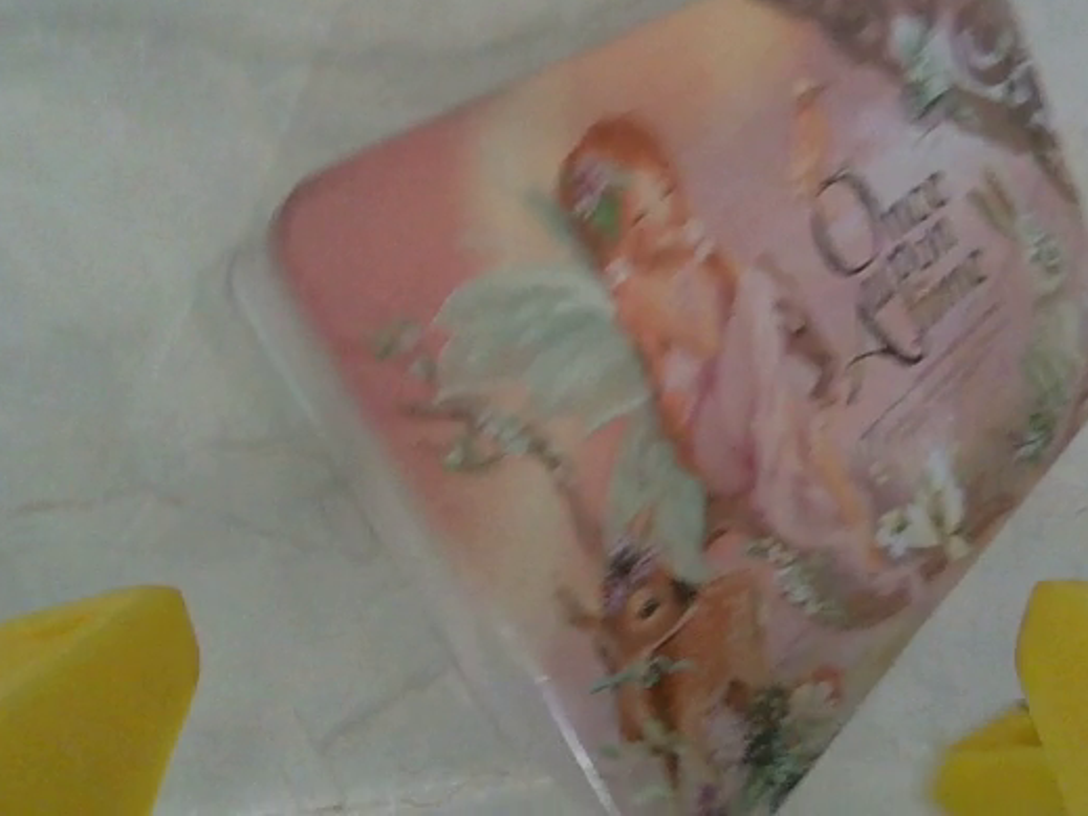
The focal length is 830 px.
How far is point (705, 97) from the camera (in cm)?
19.6
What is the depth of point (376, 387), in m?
0.151
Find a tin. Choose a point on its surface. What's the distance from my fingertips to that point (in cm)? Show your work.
Where the fingertips would meet: at (605, 627), depth ~ 9.3 cm
Tin: at (715, 336), depth ~ 19.4 cm
Forward = object depth - fingertip depth = 19.4 - 9.3 = 10.1 cm
Right of the fingertips ~ 2.7 cm
Down from the fingertips ~ -3.0 cm
Distance = sqrt(forward**2 + right**2 + down**2) = sqrt(10.1**2 + 2.7**2 + (-3.0)**2) = 10.9 cm
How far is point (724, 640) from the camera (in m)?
0.190
